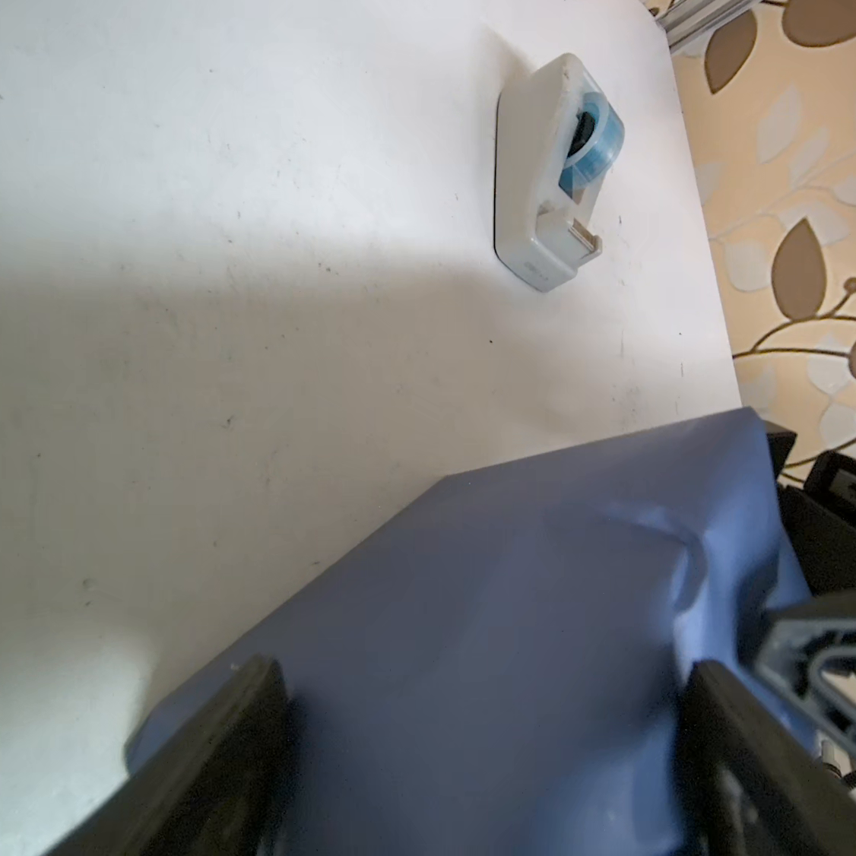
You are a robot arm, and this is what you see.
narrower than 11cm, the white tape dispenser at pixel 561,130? yes
